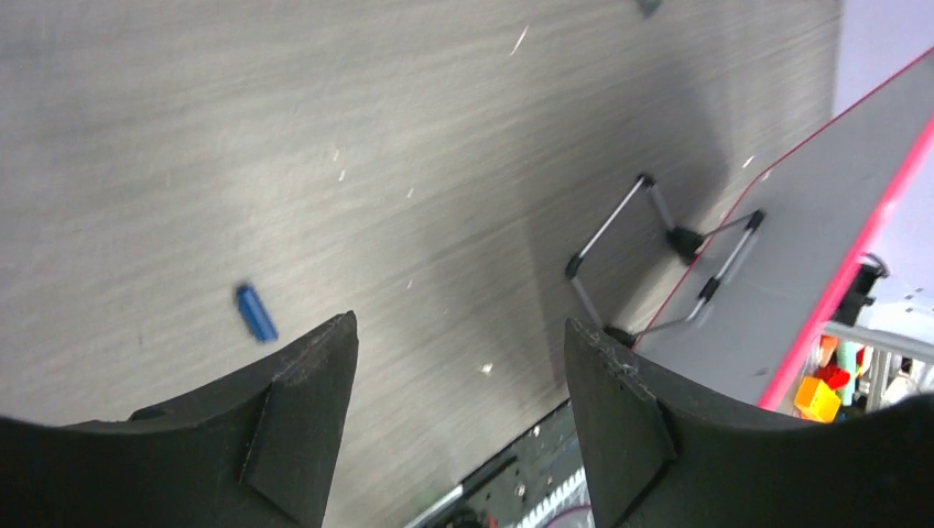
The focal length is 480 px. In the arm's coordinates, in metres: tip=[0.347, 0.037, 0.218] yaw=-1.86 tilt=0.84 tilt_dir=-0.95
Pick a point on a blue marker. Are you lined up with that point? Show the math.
Blue marker: pixel (251, 307)
Where the gripper would land if lowered vertically: (284, 232)
Offset right in the picture ≈ -0.027 m
Offset up in the picture ≈ -0.048 m
Picture right, in the arm's axes = (cos(yaw), sin(yaw)) = (cos(-1.86), sin(-1.86)) = (-0.285, -0.958)
Picture up, in the arm's axes = (-sin(yaw), cos(yaw)) = (0.958, -0.285)
Move = offset right × picture right + offset up × picture up = -0.027 × (-0.285, -0.958) + (-0.048) × (0.958, -0.285) = (-0.038, 0.040) m
Target = tip + move = (0.347, 0.037) + (-0.038, 0.040) = (0.309, 0.077) m
Length of the move = √((-0.038)² + 0.040²) = 0.055 m
Lined up (within 0.02 m)? 0.055 ≥ 0.02, so no
